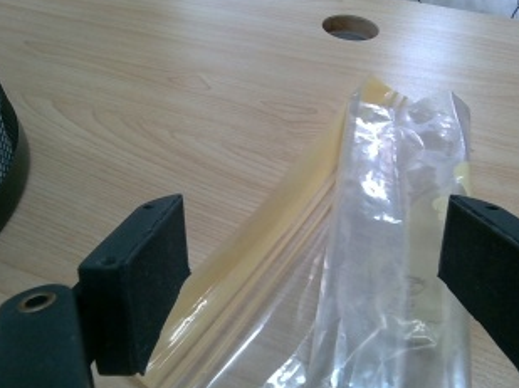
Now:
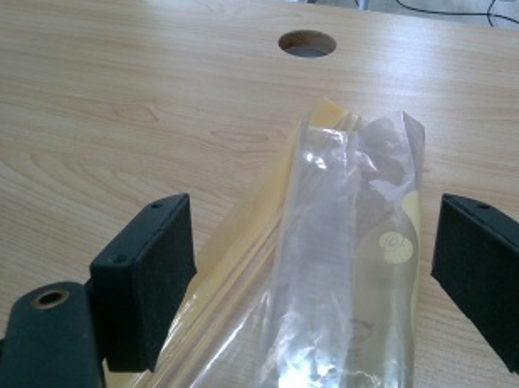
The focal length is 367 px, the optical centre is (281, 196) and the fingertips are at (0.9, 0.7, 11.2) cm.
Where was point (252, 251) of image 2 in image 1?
[308, 210]
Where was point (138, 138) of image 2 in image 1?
[193, 103]
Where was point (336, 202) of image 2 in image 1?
[386, 172]
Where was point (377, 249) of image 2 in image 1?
[430, 211]
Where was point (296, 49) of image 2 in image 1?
[337, 33]
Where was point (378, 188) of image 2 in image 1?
[427, 163]
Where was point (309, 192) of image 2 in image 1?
[360, 161]
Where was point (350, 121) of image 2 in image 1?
[395, 100]
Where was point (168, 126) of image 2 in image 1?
[221, 95]
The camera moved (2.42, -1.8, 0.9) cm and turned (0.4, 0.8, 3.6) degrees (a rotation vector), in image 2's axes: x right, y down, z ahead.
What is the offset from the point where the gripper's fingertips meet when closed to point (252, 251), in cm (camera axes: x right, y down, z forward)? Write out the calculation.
In image 1: (308, 210)
Lens distortion: small
Without the rotation = (308, 210) rotated by (-0.4, -0.8, -3.6) degrees = (304, 211)
Disparity in x = 304 - 252 = 52 px
Pixels from centre = 304 - 281 = 23 px
Depth = (focal length * move right - pixels from centre * move ahead) / disparity = (367 * 2.42 - 23 * 0.9) / 52 = (888.14 - 20.7) / 52 = 867.44 / 52 = 16.7 cm
Right of the camera = (x - centre x) * depth / focal length = (252 - 281) * 16.7 / 367 = -1.3 cm
Down from the camera = (y - centre y) * depth / focal length = (251 - 196) * 16.7 / 367 = 2.5 cm
Offset = (right, down, depth) - fingertips = (-1.3, 2.5, 16.7) - (0.9, 0.7, 11.2) = (-2.2, 1.8, 5.5) cm
Is that point where the fingertips would close? no
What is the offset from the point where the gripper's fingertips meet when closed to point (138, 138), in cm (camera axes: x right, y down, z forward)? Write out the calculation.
In image 1: (193, 103)
Lens distortion: small
Without the rotation = (193, 103) rotated by (-0.4, -0.8, -3.6) degrees = (182, 111)
Disparity in x = 182 - 138 = 44 px
Pixels from centre = 182 - 281 = -99 px
Depth = (focal length * move right - pixels from centre * move ahead) / disparity = (367 * 2.42 - (-99) * 0.9) / 44 = (888.14 - (-89.1)) / 44 = 977.24 / 44 = 22.2 cm
Right of the camera = (x - centre x) * depth / focal length = (138 - 281) * 22.2 / 367 = -8.7 cm
Down from the camera = (y - centre y) * depth / focal length = (138 - 196) * 22.2 / 367 = -3.5 cm
Offset = (right, down, depth) - fingertips = (-8.7, -3.5, 22.2) - (0.9, 0.7, 11.2) = (-9.6, -4.2, 11.0) cm
Is that point where the fingertips would close? no
